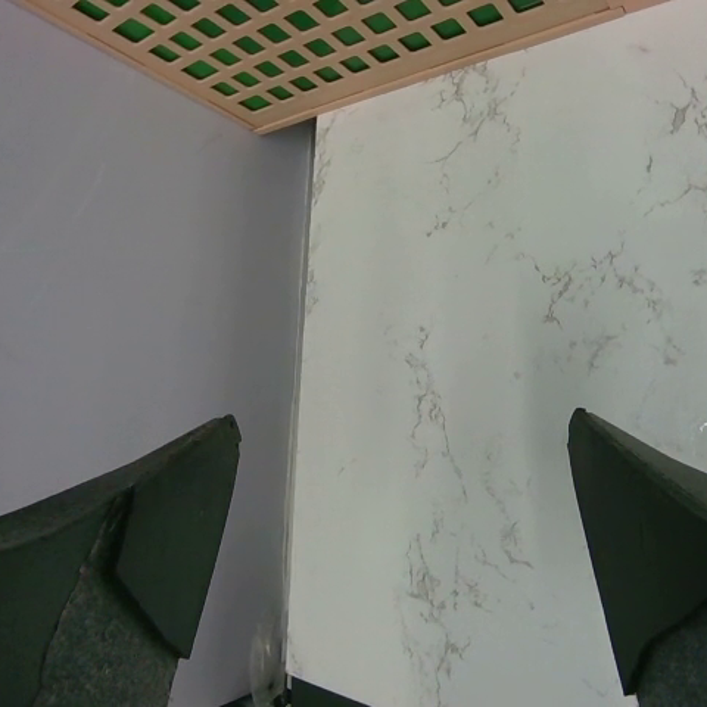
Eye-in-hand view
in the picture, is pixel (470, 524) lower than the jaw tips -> Yes
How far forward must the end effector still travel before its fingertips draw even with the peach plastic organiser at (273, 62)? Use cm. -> 25.8 centimeters
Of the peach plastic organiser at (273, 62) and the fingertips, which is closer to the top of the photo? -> The peach plastic organiser at (273, 62)
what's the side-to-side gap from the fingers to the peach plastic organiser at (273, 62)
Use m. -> Left by 0.075 meters
